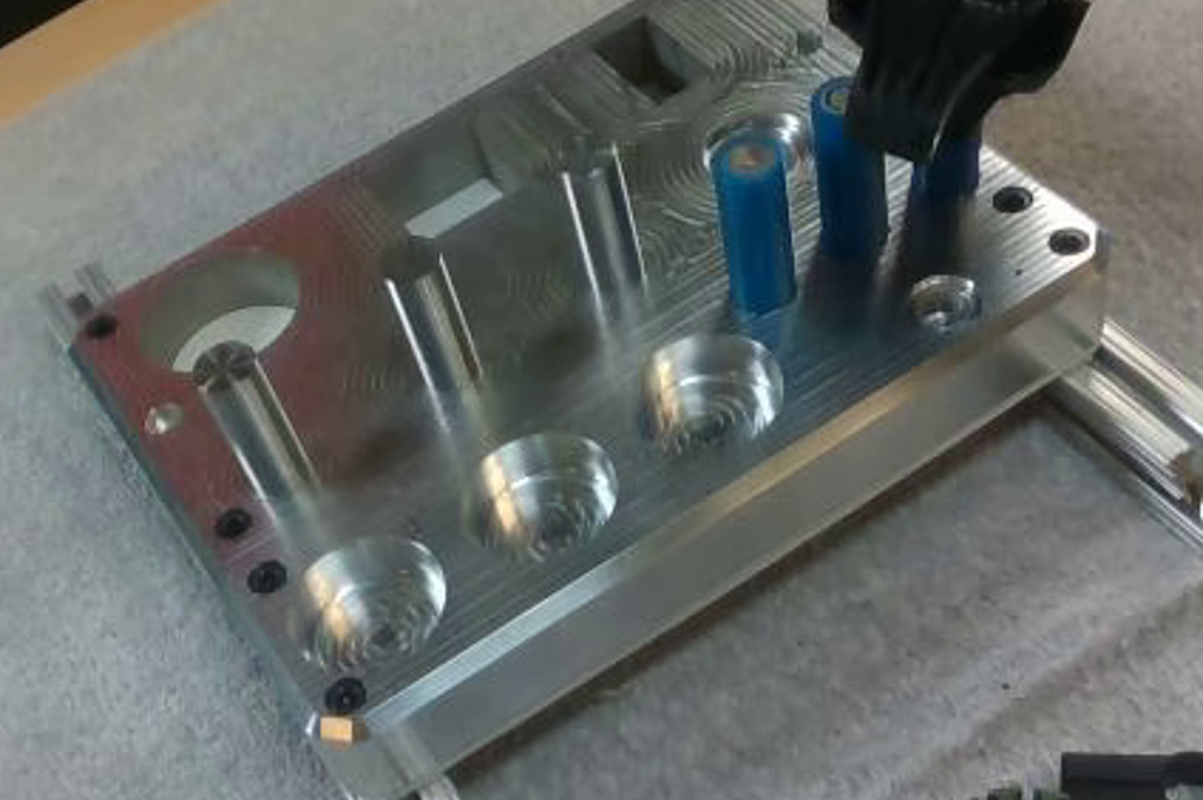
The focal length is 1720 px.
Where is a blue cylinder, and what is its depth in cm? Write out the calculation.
Position in the image: (750, 160)
Edge pixels: (745, 131), (760, 309)
Size in pixels = √((760 - 745)² + (309 - 131)²) = 179 px
Physical size ≈ 4.6 cm
Depth = focal length × physical size / size in pixels = 1720 × 4.6 / 179 = 44.2 cm
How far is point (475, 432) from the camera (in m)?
0.45
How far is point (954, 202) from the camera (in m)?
0.45
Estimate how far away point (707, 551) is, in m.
0.42
